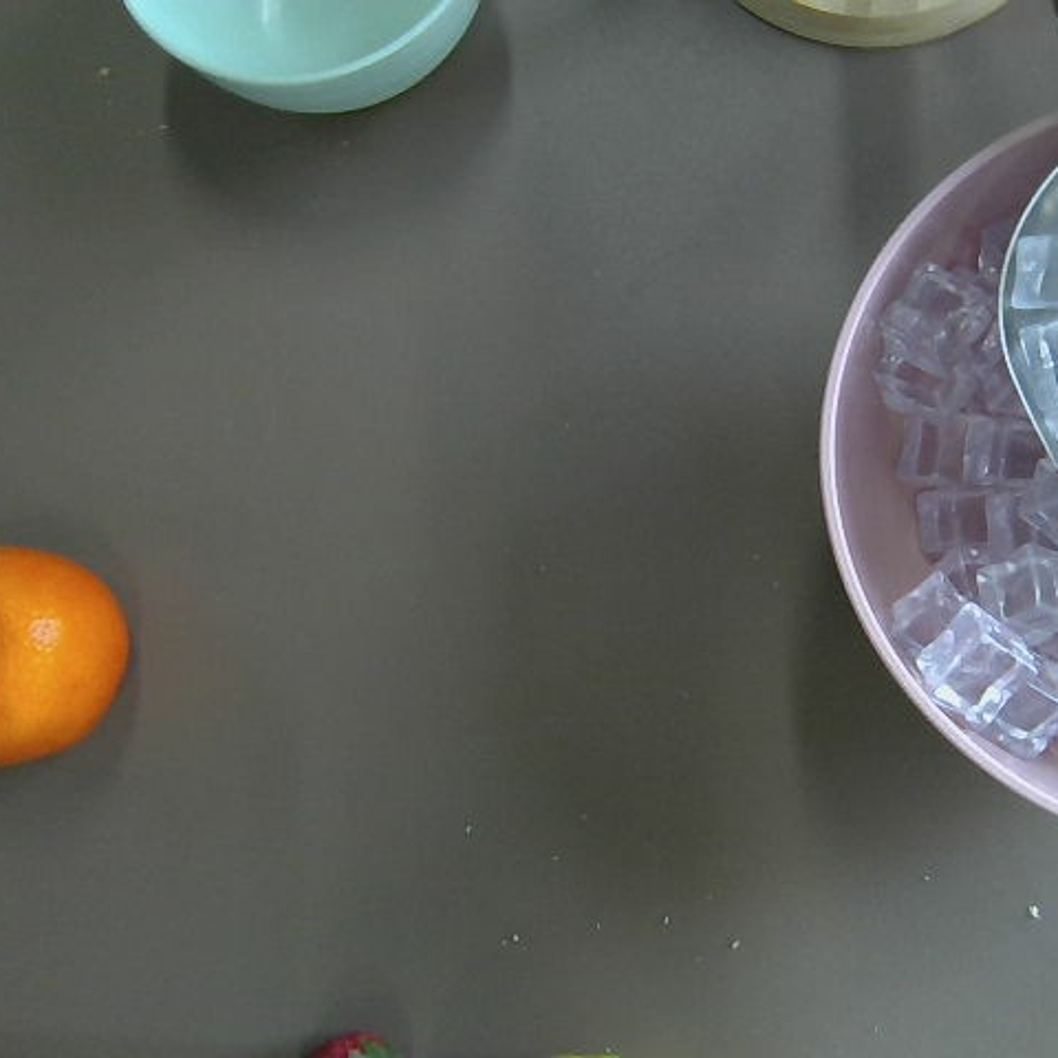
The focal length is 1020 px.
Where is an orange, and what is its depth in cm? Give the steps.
Pixel: (29, 627)
Opposite edges: (31, 549), (31, 759)
Size in pixels = 759 - 549 = 210 px
Real size ≈ 6.9 cm
Distance from the camera = focal length · real size / size in pixels = 1020 · 6.9 / 210 = 33.5 cm
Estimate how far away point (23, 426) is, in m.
0.38
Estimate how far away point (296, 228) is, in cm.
38.8
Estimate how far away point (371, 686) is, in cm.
36.2
